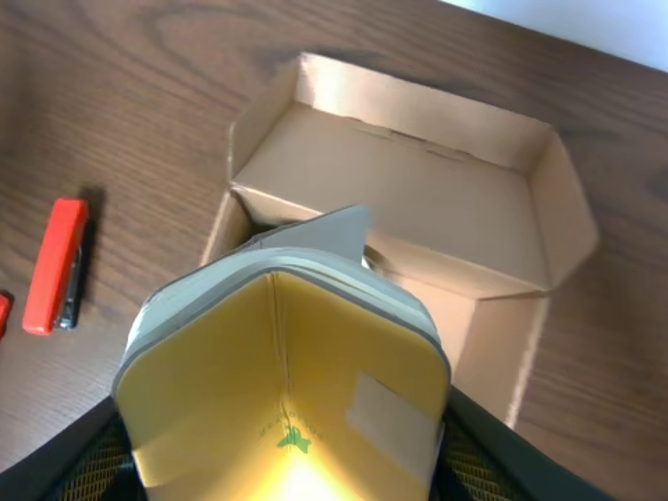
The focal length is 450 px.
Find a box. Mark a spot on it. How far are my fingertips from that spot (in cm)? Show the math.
Where the fingertips would meet: at (291, 414), depth ≈ 9.5 cm
Box: at (350, 137), depth ≈ 34.8 cm
Forward = object depth - fingertip depth = 34.8 - 9.5 = 25.3 cm
Right of the fingertips ≈ 4.5 cm
Down from the fingertips ≈ -12.1 cm
Distance = √(forward² + right² + down²) = √(25.3² + 4.5² + (-12.1)²) = 28.4 cm
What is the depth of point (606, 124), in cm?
36.4
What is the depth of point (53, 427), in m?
0.348
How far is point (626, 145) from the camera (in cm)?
36.1
